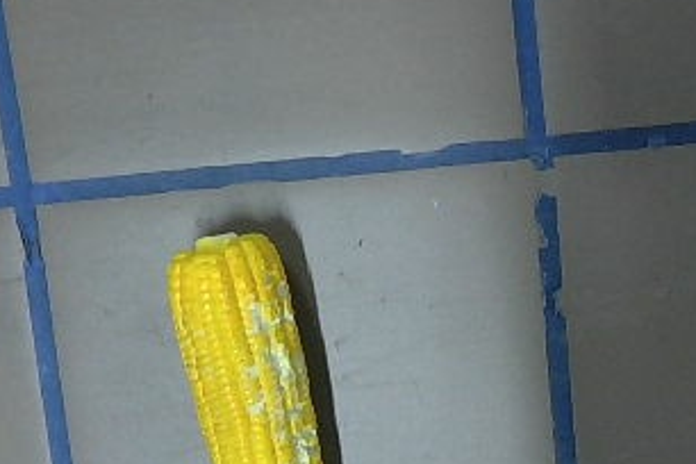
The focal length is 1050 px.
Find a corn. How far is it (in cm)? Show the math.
Position in the image: (224, 283)
Edges: (207, 441), (313, 418)
Size in pixels = sqrt((313 - 207)**2 + (441 - 418)**2) = 108 px
True size ~ 4.8 cm
Distance from the camera = focal length * true size / size in pixels = 1050 * 4.8 / 108 = 46.7 cm
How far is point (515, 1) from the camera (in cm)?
46.5
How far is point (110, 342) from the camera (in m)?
0.497
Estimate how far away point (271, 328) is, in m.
0.447
